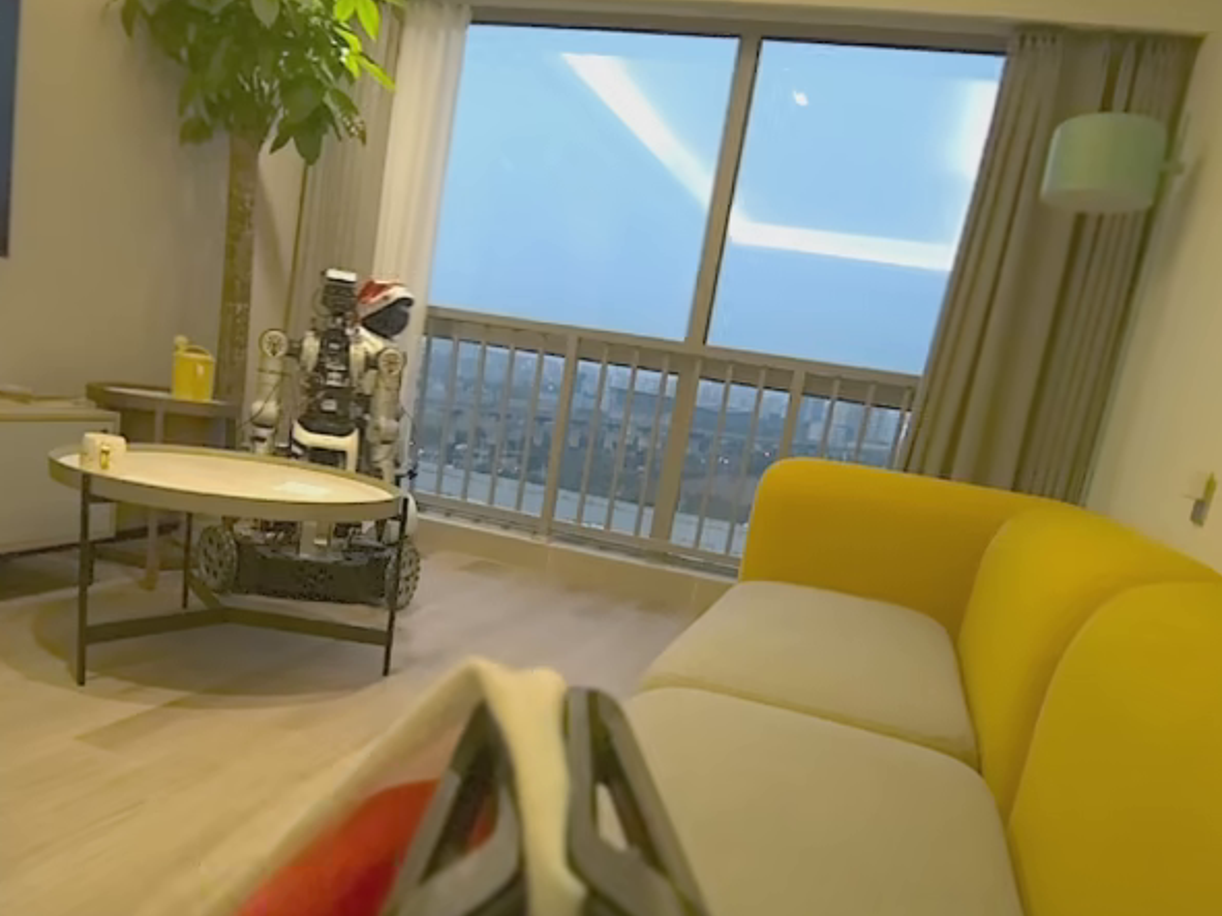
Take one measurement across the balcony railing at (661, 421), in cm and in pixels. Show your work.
Physical span ≈ 67.7 cm
Opposite edges: (642, 551), (673, 342)
Span in the image = √((673 − 642)² + (551 − 342)²) = 211 px
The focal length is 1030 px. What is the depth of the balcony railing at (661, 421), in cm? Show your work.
Depth = focal length × physical span ÷ span in the image = 1030 × 67.7 ÷ 211 = 330.5 cm
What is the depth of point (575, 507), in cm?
344.3
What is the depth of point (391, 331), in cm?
292.8
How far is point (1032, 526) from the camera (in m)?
1.974
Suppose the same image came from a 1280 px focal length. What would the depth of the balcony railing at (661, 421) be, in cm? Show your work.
Depth = focal length × physical span ÷ span in the image = 1280 × 67.7 ÷ 211 = 410.7 cm
